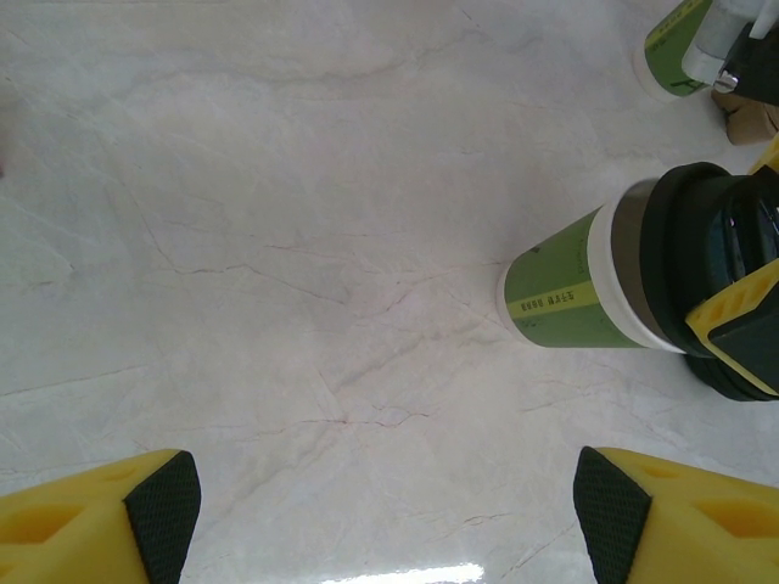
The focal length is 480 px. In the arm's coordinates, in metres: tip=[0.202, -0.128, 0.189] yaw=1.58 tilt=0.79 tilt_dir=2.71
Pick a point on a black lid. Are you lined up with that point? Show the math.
Black lid: at (682, 243)
Going straight down, the gripper lands at: (253, 436)
Gap right in the picture ≈ 0.148 m
Gap up in the picture ≈ 0.078 m
Picture right, in the arm's axes = (cos(yaw), sin(yaw)) = (cos(1.58), sin(1.58)) = (-0.009, 1.000)
Picture up, in the arm's axes = (-sin(yaw), cos(yaw)) = (-1.000, -0.009)
Move = gap right · picture right + gap up · picture up = 0.148 · (-0.009, 1.000) + 0.078 · (-1.000, -0.009) = (-0.079, 0.147) m
Target = tip + move = (0.202, -0.128) + (-0.079, 0.147) = (0.123, 0.019) m
Distance to move = √((-0.079)² + 0.147²) = 0.167 m
Lined up (within 0.02 m)? 0.167 ≥ 0.02, so no
